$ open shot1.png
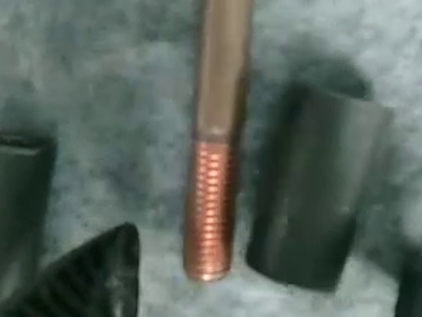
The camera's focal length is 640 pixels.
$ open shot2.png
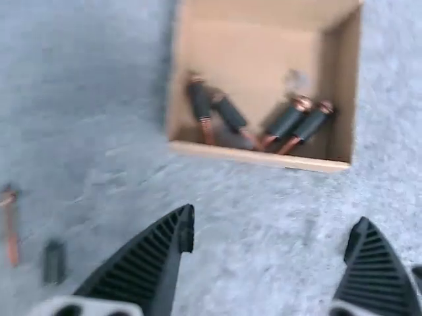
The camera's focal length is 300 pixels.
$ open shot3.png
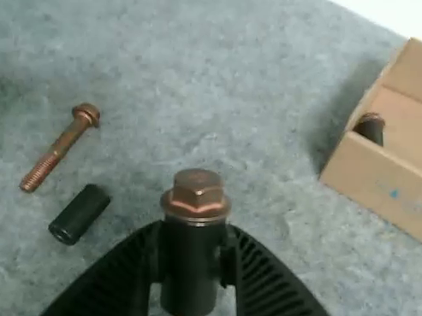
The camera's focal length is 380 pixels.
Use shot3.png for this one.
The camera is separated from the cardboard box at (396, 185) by 23.7 centimeters.
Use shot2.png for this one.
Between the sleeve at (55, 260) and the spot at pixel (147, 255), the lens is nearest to the spot at pixel (147, 255).
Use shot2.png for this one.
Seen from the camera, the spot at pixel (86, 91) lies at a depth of 30.5 centimeters.
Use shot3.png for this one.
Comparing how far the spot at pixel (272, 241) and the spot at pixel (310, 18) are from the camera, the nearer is the spot at pixel (272, 241).
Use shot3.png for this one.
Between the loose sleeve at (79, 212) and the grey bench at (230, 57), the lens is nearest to the loose sleeve.
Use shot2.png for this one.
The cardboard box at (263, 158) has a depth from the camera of 25.3 centimeters.
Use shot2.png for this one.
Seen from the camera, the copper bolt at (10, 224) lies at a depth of 29.3 centimeters.
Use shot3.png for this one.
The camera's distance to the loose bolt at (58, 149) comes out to 25.1 centimeters.
